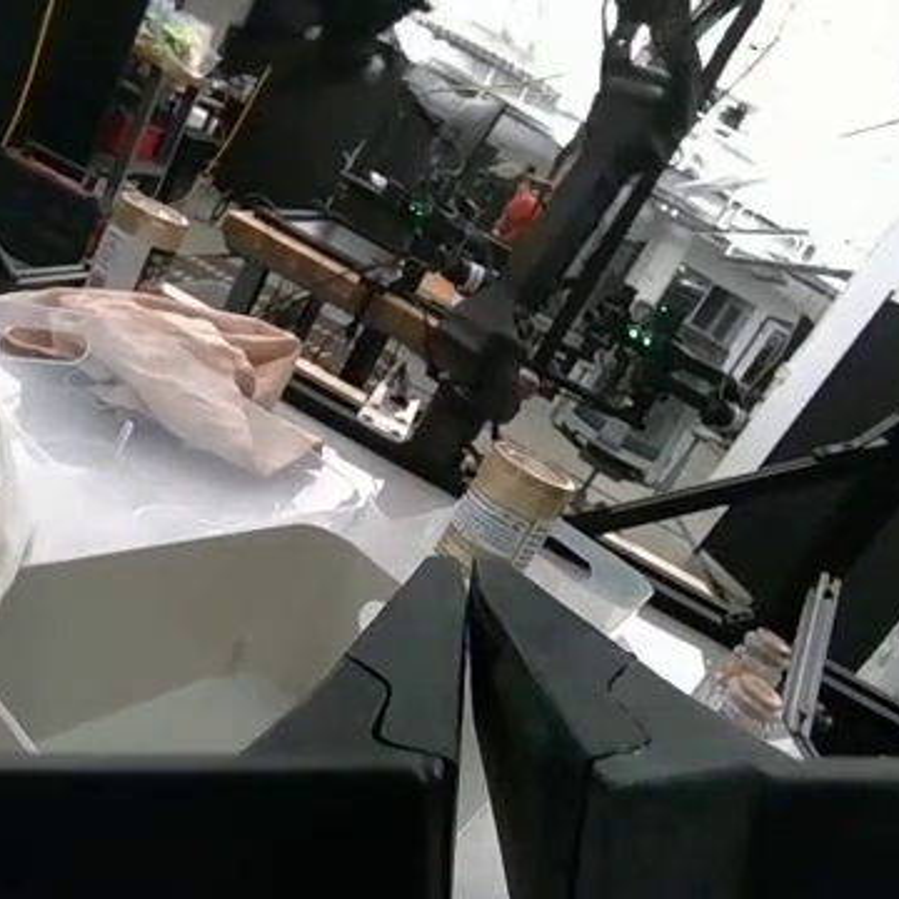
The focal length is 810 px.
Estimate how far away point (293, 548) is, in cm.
35.5
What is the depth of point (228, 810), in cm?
3.5
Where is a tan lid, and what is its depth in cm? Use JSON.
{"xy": [146, 216], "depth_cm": 64.0}
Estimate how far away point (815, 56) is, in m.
4.027
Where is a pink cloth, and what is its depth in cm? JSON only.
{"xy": [201, 360], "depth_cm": 56.4}
